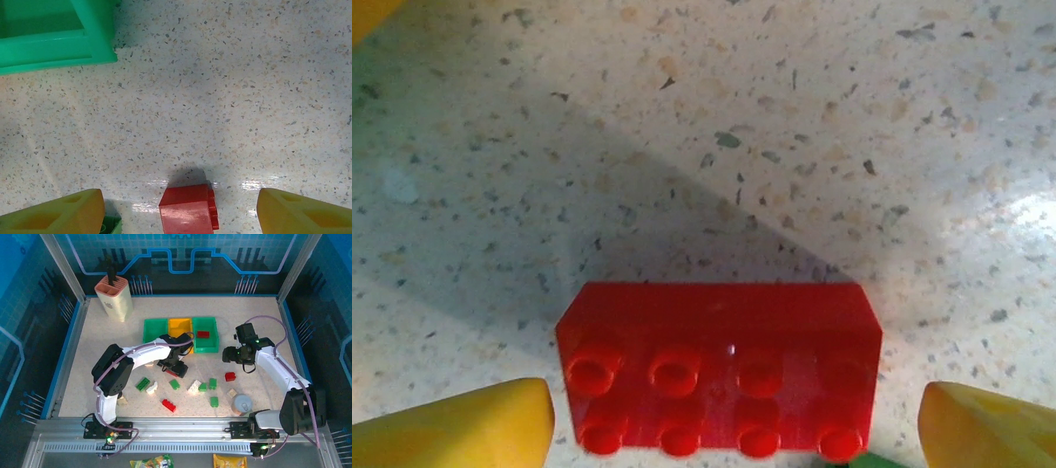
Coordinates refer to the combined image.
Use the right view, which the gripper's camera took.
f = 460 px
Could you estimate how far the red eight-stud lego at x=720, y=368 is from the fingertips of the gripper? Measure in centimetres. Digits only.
1.0
